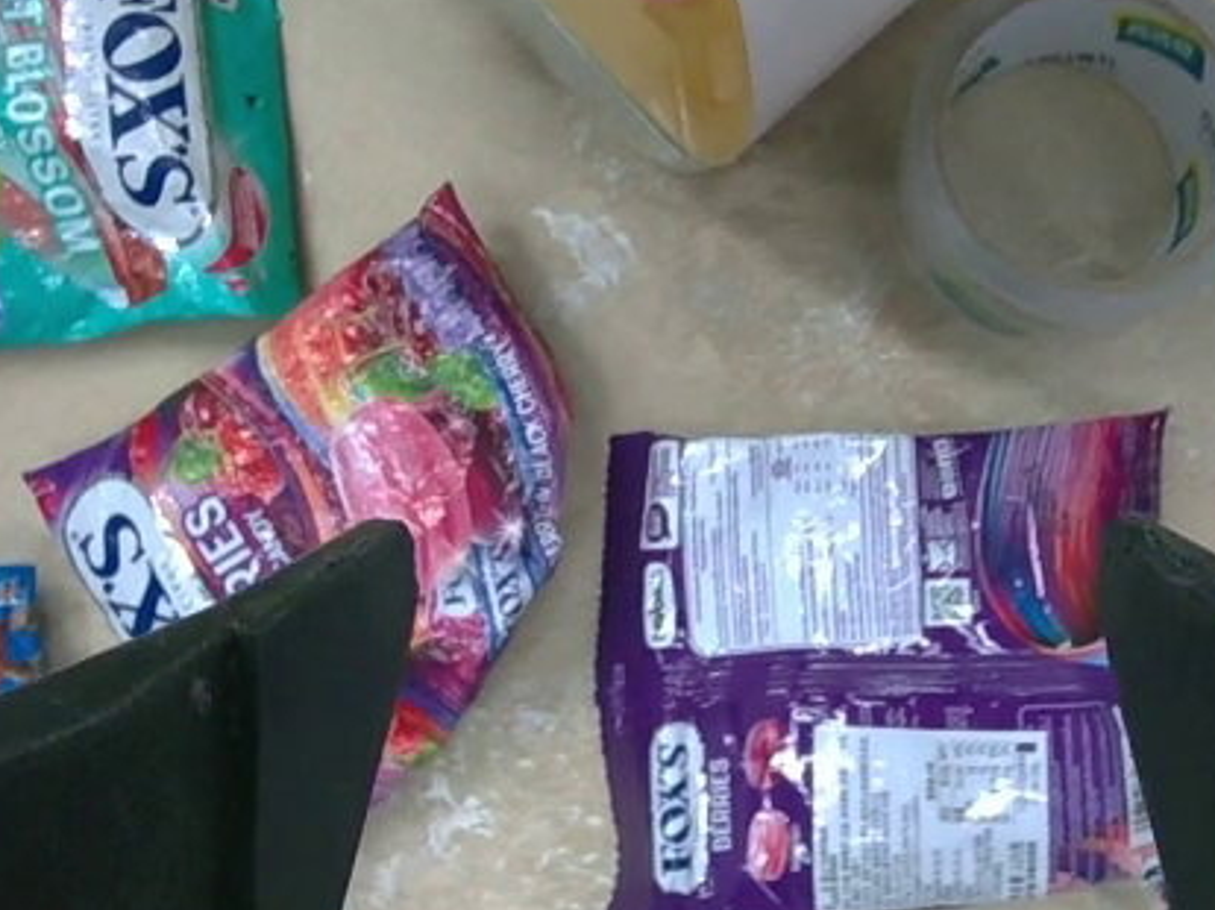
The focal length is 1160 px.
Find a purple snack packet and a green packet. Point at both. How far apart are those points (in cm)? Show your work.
Purple snack packet: pixel (864, 717), depth ≈ 30.0 cm
Green packet: pixel (48, 151), depth ≈ 30.6 cm
Offset in the image plane ≈ 26.4 cm
Depth offset = 30.6 - 30.0 = 0.6 cm
Distance = √(offset in the image plane² + depth offset²) = √(26.4² + 0.6²) = 26.4 cm
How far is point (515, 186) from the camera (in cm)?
34.2
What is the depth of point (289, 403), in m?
0.301
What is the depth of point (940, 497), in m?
0.302
